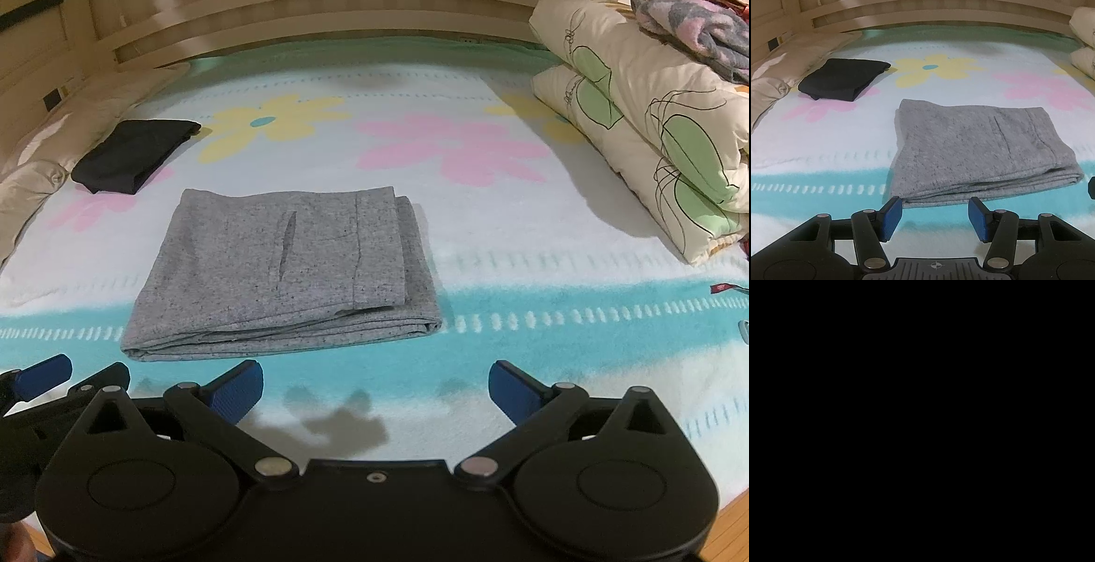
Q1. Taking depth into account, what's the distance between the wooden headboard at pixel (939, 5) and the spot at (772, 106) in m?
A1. 0.962 meters

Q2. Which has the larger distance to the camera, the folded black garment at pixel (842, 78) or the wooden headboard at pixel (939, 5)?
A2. The wooden headboard

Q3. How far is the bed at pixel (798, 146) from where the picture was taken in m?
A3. 0.386 meters

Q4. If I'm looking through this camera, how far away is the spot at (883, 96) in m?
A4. 0.512 meters

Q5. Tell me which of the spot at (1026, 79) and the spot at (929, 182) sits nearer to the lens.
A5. The spot at (929, 182)

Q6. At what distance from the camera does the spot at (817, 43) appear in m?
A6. 0.885 meters

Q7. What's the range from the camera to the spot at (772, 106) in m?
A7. 0.568 meters

